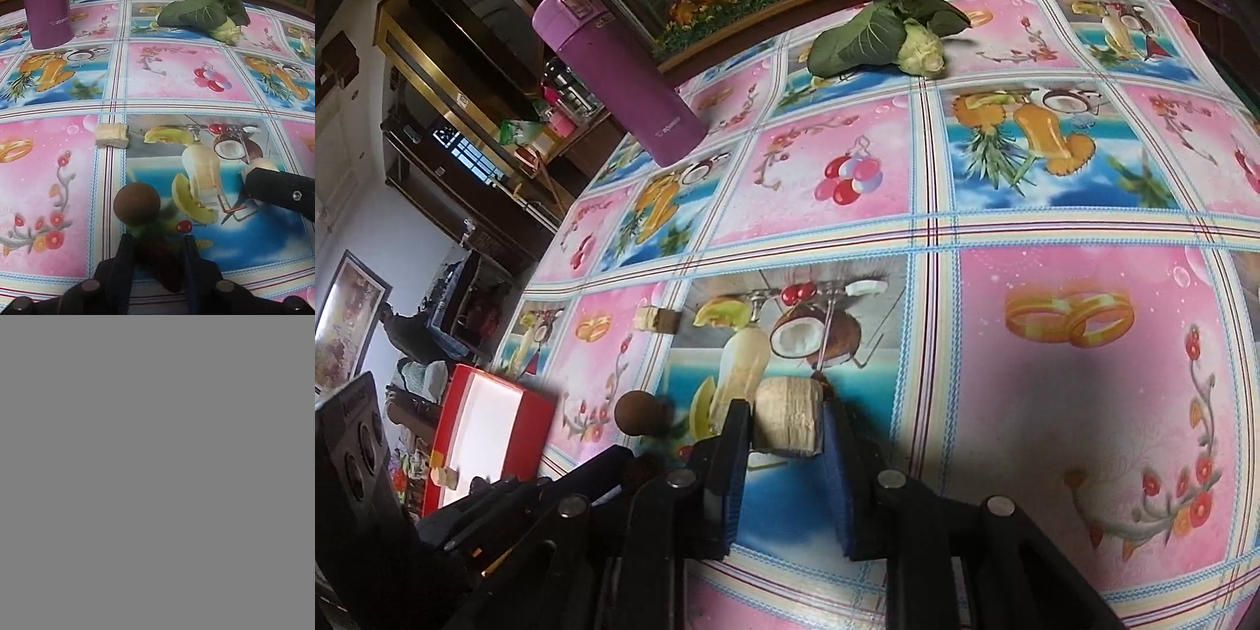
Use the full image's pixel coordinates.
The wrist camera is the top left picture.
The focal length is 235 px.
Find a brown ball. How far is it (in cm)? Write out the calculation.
Pixel: (137, 203)
Opposite edges: (112, 204), (160, 204)
Size in pixels = 160 - 112 = 48 px
True size ≈ 2.7 cm
Depth = focal length × true size / size in pixels = 235 × 2.7 / 48 = 13.2 cm
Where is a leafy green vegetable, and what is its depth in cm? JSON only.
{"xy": [202, 13], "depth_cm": 27.4}
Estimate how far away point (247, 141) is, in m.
0.180
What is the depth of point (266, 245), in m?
0.134
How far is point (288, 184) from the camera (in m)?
0.107
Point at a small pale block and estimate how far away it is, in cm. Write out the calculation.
Pixel: (112, 135)
Opposite edges: (111, 147), (112, 123)
Size in pixels = √((112 - 111)² + (147 - 123)²) = 24 px
True size ≈ 1.6 cm
Depth = focal length × true size / size in pixels = 235 × 1.6 / 24 = 15.7 cm
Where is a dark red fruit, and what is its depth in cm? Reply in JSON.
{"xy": [160, 262], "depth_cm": 12.0}
